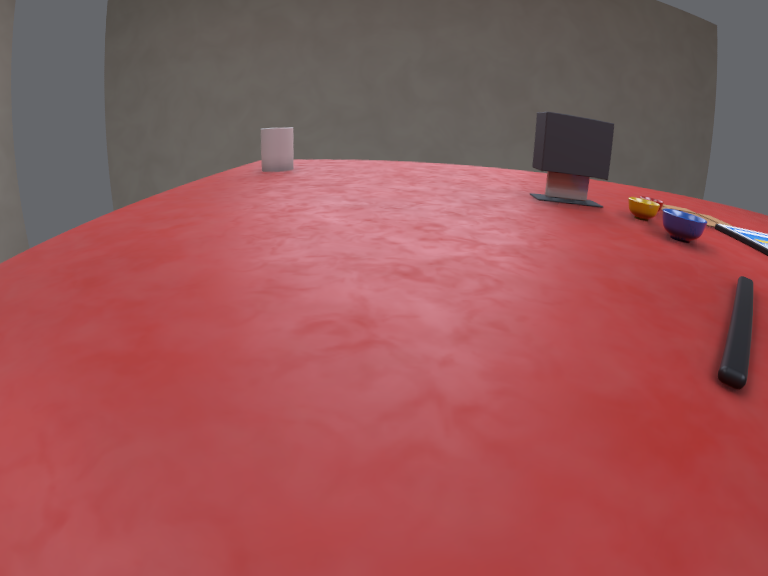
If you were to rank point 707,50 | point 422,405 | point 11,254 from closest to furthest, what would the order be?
point 422,405, point 11,254, point 707,50

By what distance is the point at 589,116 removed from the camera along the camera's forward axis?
128.29 inches

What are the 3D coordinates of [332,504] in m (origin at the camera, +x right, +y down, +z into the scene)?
(-0.018, 0.076, 0.125)

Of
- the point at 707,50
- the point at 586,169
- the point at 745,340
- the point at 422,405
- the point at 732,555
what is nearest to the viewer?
the point at 732,555

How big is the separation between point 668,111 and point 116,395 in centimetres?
466.1

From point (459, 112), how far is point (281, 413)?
3675mm

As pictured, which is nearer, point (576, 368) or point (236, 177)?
point (576, 368)

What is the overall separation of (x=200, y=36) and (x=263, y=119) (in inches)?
45.87

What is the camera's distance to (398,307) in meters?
0.27

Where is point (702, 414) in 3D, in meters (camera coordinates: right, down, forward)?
(0.170, 0.068, 0.159)

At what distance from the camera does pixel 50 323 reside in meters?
0.22

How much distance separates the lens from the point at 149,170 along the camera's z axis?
3.72 m

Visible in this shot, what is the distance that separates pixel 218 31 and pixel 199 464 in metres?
4.24

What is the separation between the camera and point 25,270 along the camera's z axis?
315 mm

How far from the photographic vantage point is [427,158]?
140.10 inches

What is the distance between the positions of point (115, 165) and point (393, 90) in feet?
10.48

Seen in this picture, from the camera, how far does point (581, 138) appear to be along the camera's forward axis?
2.074 ft

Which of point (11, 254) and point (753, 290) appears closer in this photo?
point (753, 290)

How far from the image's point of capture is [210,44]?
3.18 meters

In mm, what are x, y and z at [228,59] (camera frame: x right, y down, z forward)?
(-1510, -2219, 3244)

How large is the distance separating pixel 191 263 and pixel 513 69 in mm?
3706

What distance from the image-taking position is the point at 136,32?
3093mm

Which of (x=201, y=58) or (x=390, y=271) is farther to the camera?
(x=201, y=58)
